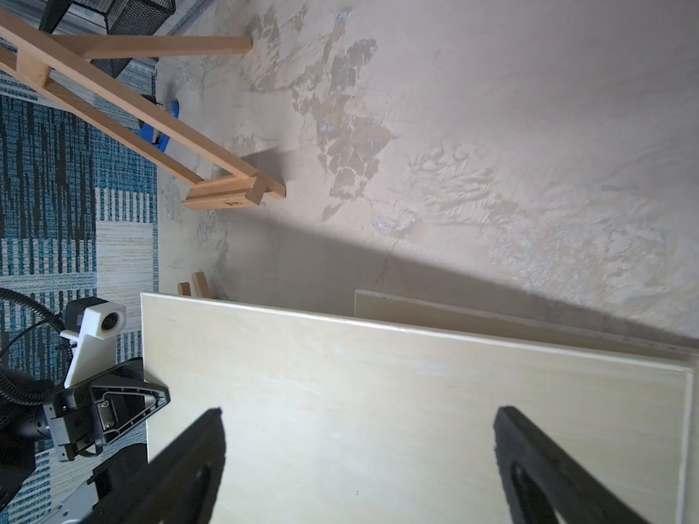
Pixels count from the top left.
- lateral offset of the easel at (63, 53) from the gripper fingers?
A) 24.7 centimetres to the right
B) 24.7 centimetres to the left
- B
- Along the hand's up/down axis, how far is the easel at (63, 53) from the gripper's pointing line?
A) 12.2 centimetres down
B) 12.2 centimetres up
- B
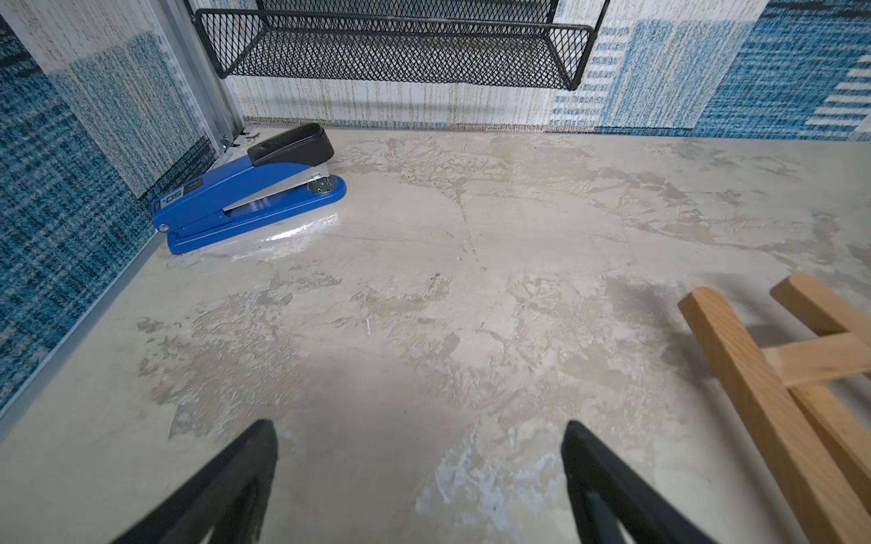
- lateral offset of the blue stapler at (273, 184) from the gripper fingers?
A) 12.5 centimetres to the right
B) 12.5 centimetres to the left
- B
- Along the hand's up/down axis, how far is the blue stapler from the gripper's pointing line?
A) 2.8 centimetres up
B) 2.8 centimetres down
- A
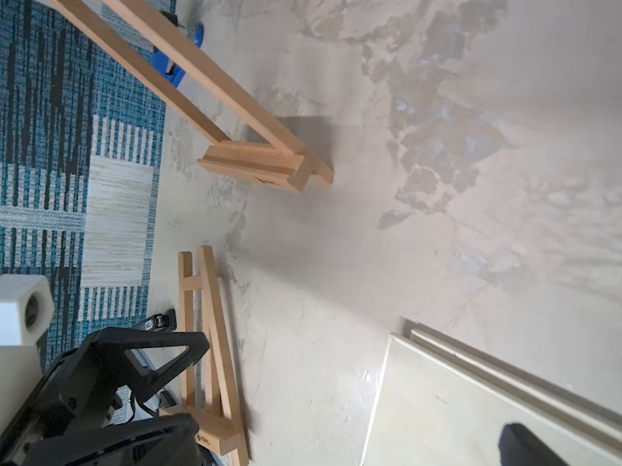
- lateral offset of the easel at (223, 438) from the gripper fingers?
A) 15.3 centimetres to the left
B) 15.3 centimetres to the right
- A
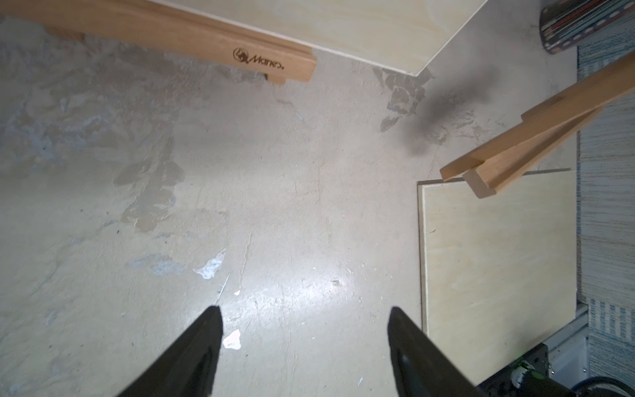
- lateral offset of the easel at (142, 22) from the gripper fingers?
A) 9.8 centimetres to the left
B) 9.8 centimetres to the right
- A
